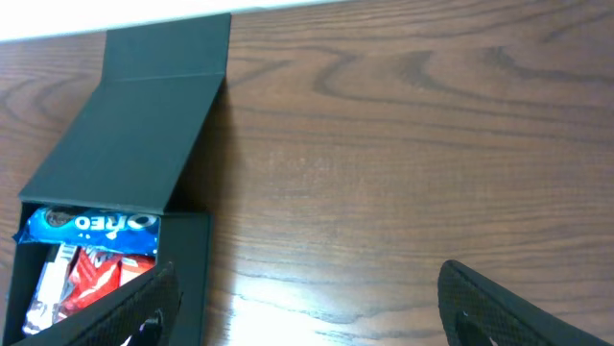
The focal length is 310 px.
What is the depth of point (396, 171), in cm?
30.4
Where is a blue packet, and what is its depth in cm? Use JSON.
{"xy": [106, 230], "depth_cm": 31.9}
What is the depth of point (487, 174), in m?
0.279
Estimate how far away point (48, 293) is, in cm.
35.1
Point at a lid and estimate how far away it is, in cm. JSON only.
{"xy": [111, 167], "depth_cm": 33.4}
